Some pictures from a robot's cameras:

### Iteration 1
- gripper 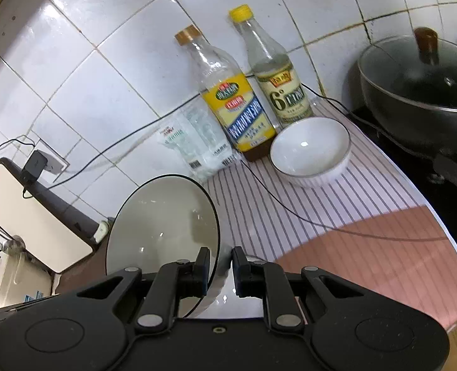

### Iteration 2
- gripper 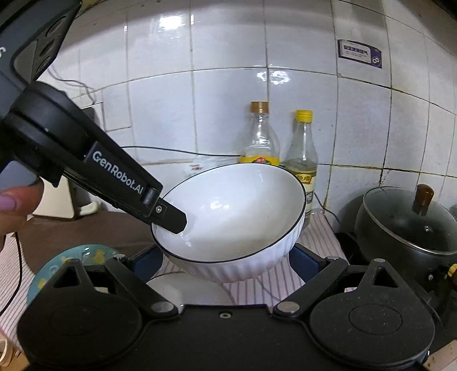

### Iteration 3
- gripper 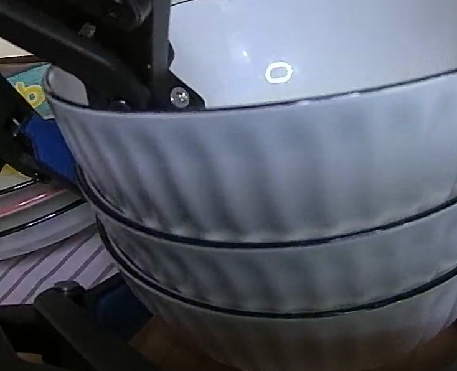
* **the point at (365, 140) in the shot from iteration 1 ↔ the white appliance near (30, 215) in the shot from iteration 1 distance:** 75.1 centimetres
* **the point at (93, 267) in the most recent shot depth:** 19.8 centimetres
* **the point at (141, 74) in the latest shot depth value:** 9.8 centimetres
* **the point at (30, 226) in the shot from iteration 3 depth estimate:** 17.5 centimetres
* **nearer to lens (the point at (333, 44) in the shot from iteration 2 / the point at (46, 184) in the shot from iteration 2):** The point at (333, 44) in the shot from iteration 2
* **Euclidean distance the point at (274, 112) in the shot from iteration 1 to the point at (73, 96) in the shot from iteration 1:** 37.5 centimetres
